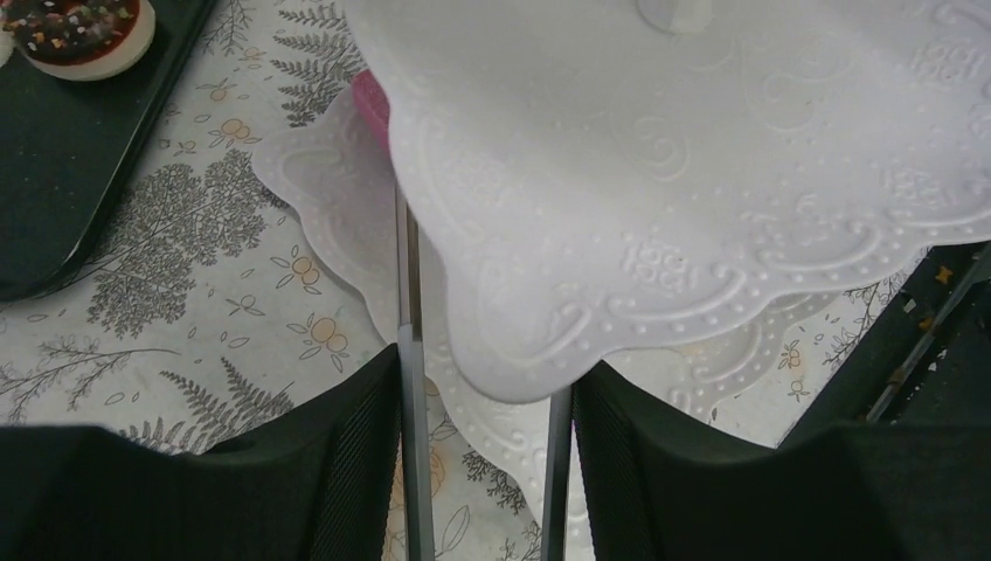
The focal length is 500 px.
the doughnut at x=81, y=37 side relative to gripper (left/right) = left
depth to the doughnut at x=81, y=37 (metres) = 0.261
